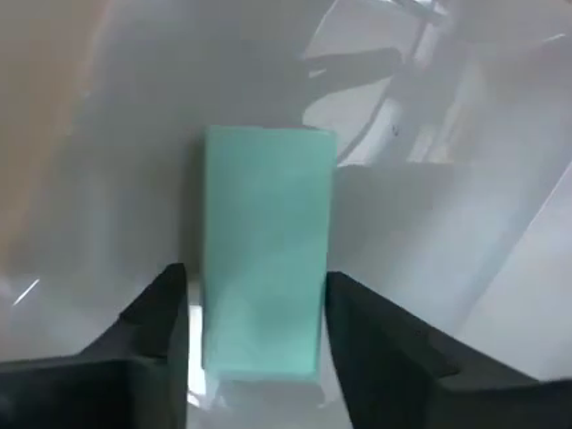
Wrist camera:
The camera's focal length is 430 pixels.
### Find the depth of the smooth cyan bar at pixel (266,247). (Unit: mm)
It's about 100 millimeters away.

### Estimate, in the real 3D scene, the distance from the smooth cyan bar at pixel (266,247) to the spot at (113,169). (Unit: mm)
My estimate is 46 millimeters.

### At what distance from the camera does the spot at (11,259) appear (mm)?
I'd estimate 110 millimeters.

### camera to the spot at (28,231) distance pls
(Unit: mm)
Around 109 millimeters.

### More than 53 millimeters between the camera and the spot at (157,13)? Reply YES or NO.
YES.

